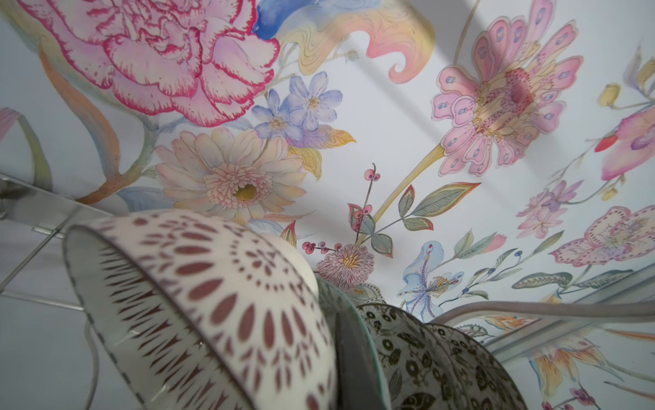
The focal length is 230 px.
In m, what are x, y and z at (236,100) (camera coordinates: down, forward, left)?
(-0.074, 0.193, 0.069)

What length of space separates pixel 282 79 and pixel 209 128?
0.076 metres

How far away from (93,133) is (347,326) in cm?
24.3

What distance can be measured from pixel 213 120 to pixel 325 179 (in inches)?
4.70

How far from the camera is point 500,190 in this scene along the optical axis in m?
0.290

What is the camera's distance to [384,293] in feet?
1.258

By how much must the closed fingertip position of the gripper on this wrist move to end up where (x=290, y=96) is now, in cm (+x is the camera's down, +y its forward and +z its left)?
(-13.0, 10.4, 2.3)

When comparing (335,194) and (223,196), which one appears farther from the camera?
(335,194)

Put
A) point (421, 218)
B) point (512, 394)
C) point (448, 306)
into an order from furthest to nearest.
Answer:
1. point (448, 306)
2. point (421, 218)
3. point (512, 394)

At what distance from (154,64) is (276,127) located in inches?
3.91

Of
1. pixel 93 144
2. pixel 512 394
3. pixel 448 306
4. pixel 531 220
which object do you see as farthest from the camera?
pixel 448 306

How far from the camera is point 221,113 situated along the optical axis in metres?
0.197

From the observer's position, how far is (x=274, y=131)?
0.212 metres

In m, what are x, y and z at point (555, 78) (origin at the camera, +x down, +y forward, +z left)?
(-0.103, 0.217, -0.226)

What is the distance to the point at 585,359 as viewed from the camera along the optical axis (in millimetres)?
430

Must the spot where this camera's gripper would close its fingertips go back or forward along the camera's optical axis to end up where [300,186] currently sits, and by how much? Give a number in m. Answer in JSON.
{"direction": "forward", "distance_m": 0.154}

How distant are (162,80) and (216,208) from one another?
11.9 cm

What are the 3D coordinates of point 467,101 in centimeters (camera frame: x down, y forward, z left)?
(-8.4, 22.1, -14.4)

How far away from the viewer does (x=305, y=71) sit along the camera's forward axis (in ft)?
0.620

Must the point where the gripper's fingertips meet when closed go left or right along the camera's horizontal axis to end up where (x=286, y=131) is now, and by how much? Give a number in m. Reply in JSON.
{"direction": "left", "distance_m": 0.029}

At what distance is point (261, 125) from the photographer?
0.208 metres

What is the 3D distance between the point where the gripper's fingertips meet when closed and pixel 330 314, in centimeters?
3.8

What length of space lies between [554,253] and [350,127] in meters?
0.414

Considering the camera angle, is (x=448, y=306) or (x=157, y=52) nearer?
(x=157, y=52)

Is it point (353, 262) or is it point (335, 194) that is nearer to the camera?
point (335, 194)

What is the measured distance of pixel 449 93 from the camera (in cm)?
21.5

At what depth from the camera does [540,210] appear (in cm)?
31.7
